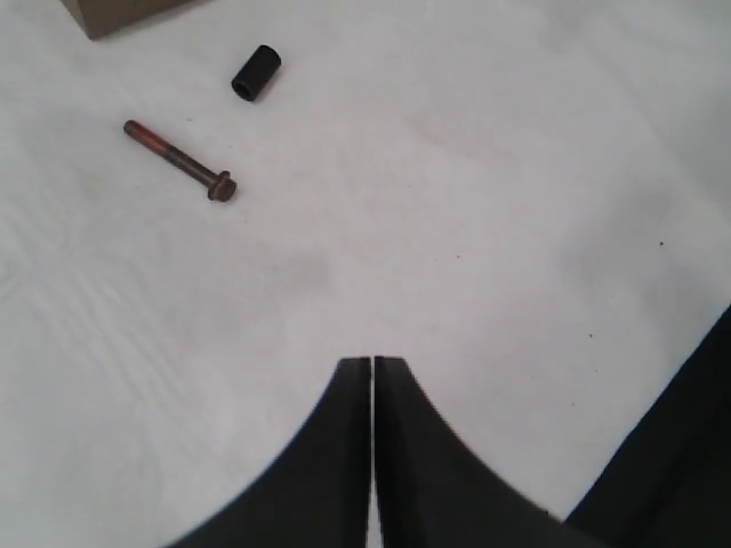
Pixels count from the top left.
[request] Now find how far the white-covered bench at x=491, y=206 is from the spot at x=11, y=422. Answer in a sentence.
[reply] distance from the spot at x=11, y=422 to the white-covered bench at x=491, y=206 is roughly 32.0 centimetres
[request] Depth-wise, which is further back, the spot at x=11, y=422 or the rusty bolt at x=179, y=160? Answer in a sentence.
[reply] Of the spot at x=11, y=422 and the rusty bolt at x=179, y=160, the one with the larger depth is the rusty bolt at x=179, y=160.
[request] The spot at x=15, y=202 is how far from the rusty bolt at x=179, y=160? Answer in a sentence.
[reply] The actual distance between the rusty bolt at x=179, y=160 and the spot at x=15, y=202 is close to 9.2 centimetres.
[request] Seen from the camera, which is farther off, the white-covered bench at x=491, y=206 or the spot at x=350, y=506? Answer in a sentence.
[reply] Comparing how far the white-covered bench at x=491, y=206 and the spot at x=350, y=506 are from the camera, the farther is the white-covered bench at x=491, y=206.
